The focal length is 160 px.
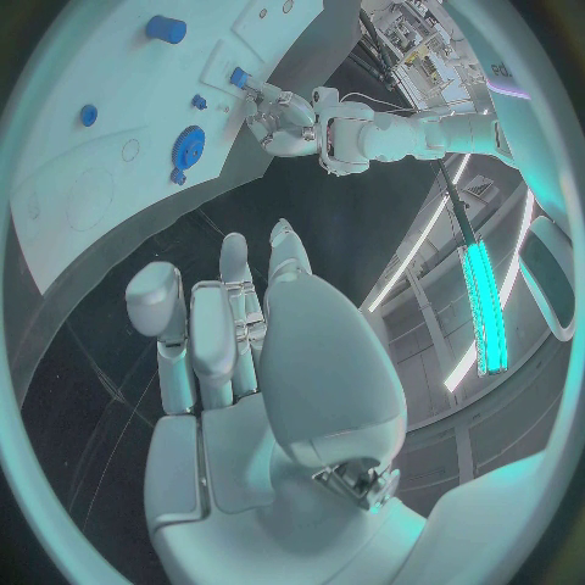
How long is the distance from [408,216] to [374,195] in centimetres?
35.6

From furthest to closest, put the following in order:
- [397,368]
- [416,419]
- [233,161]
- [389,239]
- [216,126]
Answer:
1. [397,368]
2. [416,419]
3. [389,239]
4. [233,161]
5. [216,126]

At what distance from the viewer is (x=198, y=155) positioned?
0.685ft

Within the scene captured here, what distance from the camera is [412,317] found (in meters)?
2.251

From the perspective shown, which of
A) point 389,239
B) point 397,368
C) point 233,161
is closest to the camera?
point 233,161

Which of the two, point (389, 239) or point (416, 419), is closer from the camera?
point (389, 239)

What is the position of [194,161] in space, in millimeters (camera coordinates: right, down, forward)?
(-150, -169, 210)

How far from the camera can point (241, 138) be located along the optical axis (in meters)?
0.326

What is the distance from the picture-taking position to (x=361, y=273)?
3.663 ft

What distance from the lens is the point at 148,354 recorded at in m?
0.521

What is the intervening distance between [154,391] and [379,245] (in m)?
1.461

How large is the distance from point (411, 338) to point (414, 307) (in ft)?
1.463

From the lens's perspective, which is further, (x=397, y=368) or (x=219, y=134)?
(x=397, y=368)

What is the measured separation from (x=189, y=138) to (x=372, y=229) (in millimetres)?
1124

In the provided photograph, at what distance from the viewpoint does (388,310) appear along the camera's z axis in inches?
104.23

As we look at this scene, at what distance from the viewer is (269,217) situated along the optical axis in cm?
87.9

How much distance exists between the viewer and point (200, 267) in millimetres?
748

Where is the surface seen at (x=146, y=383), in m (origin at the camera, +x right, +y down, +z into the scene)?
(-0.566, 0.295, 0.483)

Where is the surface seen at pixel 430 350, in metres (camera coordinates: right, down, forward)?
(2.006, 0.654, 1.731)

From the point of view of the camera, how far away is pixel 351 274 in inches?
43.53

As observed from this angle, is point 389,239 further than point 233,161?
Yes

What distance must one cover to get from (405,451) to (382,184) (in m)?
1.991

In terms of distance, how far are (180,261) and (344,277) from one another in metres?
0.989
